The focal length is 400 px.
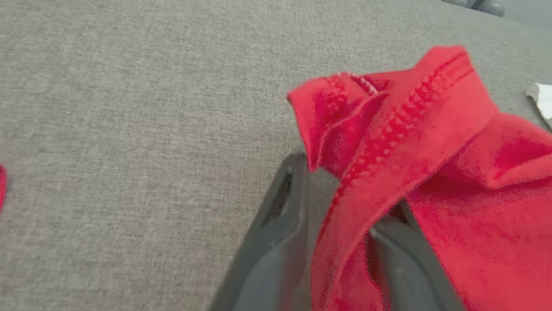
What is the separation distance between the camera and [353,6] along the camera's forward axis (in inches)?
9.56

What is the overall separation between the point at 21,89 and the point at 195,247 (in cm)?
8.6

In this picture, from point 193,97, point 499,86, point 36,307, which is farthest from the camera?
point 499,86

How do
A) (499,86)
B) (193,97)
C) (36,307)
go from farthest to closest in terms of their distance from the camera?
(499,86)
(193,97)
(36,307)

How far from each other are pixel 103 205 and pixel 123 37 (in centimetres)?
8.0

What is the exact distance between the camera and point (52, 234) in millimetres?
132

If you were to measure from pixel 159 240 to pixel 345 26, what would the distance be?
153 mm

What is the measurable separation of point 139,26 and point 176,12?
2.1 centimetres

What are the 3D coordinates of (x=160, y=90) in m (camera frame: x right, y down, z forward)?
(-0.046, -0.026, 0.169)

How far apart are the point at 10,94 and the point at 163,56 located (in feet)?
0.182

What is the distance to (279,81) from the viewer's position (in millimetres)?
186

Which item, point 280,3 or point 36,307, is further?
point 280,3

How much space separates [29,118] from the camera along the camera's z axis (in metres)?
0.151

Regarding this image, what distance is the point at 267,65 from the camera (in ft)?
0.626

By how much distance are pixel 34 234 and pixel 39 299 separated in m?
0.019

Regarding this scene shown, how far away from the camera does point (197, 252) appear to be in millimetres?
135

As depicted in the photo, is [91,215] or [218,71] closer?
[91,215]

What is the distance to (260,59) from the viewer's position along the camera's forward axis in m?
0.192

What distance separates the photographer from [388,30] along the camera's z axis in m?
0.234

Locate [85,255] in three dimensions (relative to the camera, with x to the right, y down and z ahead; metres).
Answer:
(-0.054, 0.028, 0.130)

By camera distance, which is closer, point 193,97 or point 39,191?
point 39,191

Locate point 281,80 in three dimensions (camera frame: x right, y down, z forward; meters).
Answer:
(0.002, -0.034, 0.186)

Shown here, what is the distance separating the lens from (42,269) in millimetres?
126
